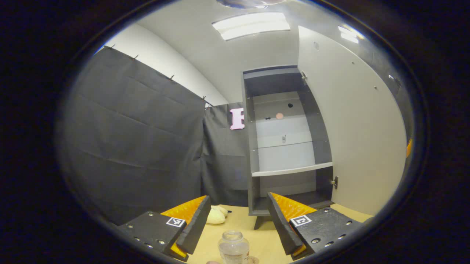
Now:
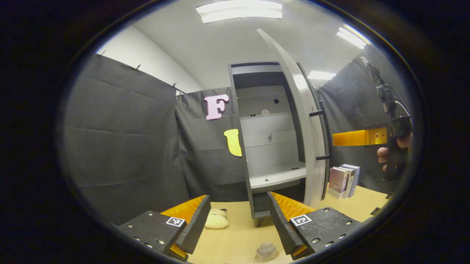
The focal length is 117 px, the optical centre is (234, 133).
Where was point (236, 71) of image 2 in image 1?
[248, 76]
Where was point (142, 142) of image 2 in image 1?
[168, 138]
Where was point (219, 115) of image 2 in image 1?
[243, 125]
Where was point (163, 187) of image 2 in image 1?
[177, 182]
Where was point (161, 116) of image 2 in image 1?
[189, 121]
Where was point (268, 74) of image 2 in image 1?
[275, 79]
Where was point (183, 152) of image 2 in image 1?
[205, 155]
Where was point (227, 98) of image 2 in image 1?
hidden
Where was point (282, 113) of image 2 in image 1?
[296, 116]
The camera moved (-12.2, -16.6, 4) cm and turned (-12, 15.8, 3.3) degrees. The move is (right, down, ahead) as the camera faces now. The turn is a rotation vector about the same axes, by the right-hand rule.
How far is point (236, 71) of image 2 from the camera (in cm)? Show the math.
Match in image 1: (248, 76)
Lens distortion: too large to triangulate
Depth ≈ 53.0 cm
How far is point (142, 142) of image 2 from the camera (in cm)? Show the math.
Match in image 1: (168, 138)
Lens distortion: too large to triangulate
Depth ≈ 72.2 cm
